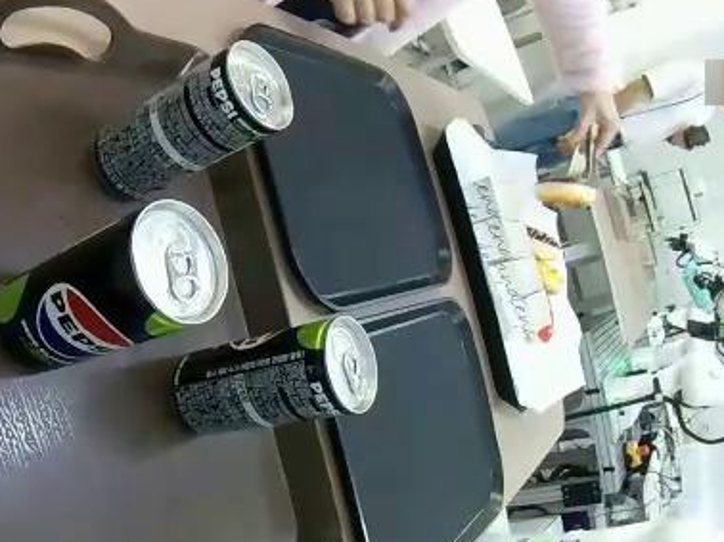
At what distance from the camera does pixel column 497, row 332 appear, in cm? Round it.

It's roughly 88 centimeters from the lens.

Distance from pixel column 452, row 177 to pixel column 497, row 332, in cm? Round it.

About 20 centimeters apart.

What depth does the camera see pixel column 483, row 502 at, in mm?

Around 760 millimeters.

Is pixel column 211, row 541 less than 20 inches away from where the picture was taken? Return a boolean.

True

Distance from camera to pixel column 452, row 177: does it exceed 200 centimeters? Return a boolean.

False

